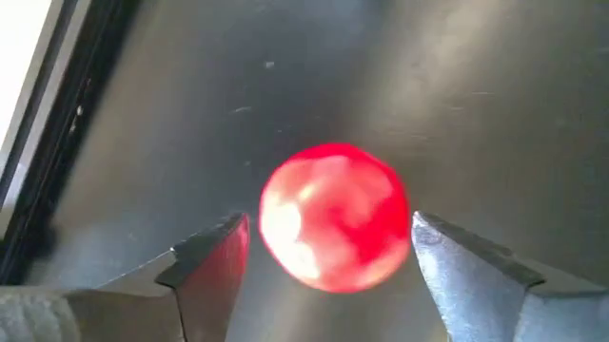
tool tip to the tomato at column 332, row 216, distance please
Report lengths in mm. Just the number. 6
